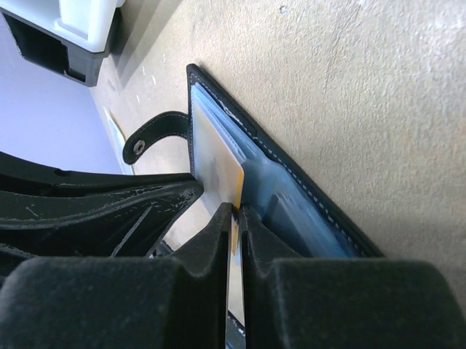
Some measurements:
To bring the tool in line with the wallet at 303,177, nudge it right.
